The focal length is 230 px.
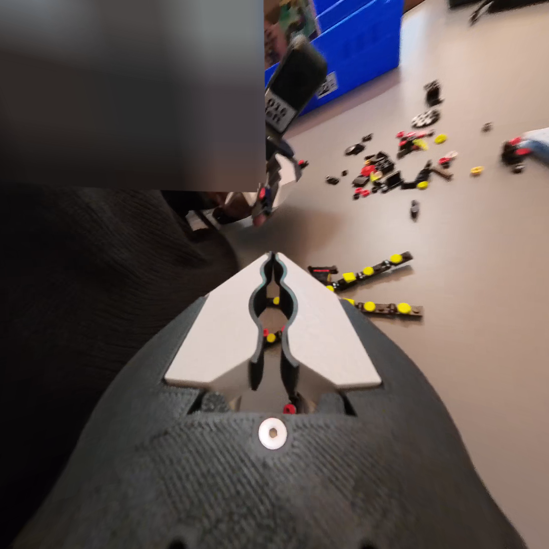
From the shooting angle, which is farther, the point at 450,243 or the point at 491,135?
the point at 491,135

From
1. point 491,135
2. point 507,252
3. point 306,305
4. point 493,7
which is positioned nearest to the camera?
point 306,305

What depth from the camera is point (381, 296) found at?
0.194 m

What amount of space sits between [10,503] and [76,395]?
58mm

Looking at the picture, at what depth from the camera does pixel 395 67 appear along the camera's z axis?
426 mm

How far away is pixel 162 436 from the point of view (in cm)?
4.9

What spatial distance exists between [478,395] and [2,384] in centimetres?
26.7

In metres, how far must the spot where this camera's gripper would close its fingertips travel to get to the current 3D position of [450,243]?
0.153

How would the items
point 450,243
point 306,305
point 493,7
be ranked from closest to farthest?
point 306,305
point 450,243
point 493,7

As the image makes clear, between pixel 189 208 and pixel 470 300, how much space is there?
380 millimetres

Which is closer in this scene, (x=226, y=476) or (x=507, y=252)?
(x=226, y=476)

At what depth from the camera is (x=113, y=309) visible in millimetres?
181

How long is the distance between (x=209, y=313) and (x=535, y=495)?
0.171m

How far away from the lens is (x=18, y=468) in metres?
0.130

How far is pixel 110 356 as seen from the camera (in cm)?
17.0

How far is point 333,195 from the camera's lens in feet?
0.984

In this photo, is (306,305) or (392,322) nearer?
(306,305)

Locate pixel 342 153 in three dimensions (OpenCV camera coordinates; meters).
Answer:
(0.103, -0.182, 0.346)

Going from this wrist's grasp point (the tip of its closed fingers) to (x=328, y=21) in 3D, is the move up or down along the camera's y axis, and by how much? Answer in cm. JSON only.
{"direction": "up", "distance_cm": 55.7}

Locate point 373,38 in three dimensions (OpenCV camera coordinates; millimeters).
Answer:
(169, -401, 392)

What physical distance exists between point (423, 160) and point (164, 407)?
1.073 ft

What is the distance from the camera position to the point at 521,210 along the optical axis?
0.597 ft

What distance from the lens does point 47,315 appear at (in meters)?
0.147

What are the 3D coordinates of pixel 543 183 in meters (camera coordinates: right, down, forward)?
(0.217, -0.073, 0.186)

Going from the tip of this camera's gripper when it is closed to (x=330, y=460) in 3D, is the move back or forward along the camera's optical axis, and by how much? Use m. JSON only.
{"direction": "back", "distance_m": 0.107}

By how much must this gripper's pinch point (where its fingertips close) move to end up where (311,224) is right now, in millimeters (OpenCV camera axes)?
(46, -48, 135)

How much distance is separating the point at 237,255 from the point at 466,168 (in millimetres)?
273
